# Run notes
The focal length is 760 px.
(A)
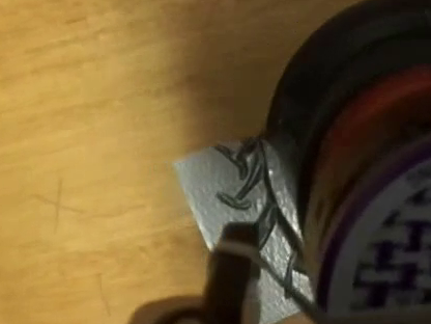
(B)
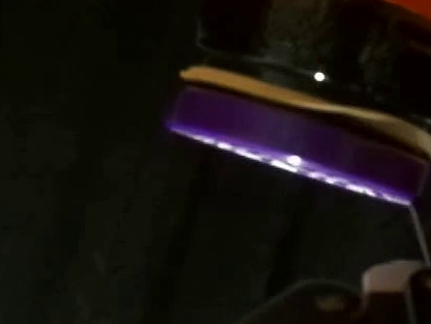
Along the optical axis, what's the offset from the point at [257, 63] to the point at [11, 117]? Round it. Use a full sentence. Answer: In this image, the point at [11, 117] is behind the point at [257, 63] by roughly 60 cm.
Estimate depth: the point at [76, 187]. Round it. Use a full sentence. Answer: The point at [76, 187] has a depth from the camera of 75 cm.
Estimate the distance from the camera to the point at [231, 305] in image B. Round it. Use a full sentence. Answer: Seen from the camera, the point at [231, 305] in image B lies at a depth of 73 cm.
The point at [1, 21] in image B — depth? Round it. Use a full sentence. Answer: The z-distance from the camera to the point at [1, 21] in image B is 75 cm.
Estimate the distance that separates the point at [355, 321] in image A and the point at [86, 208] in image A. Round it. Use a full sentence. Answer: The point at [355, 321] in image A and the point at [86, 208] in image A sit about 16 cm from each other.
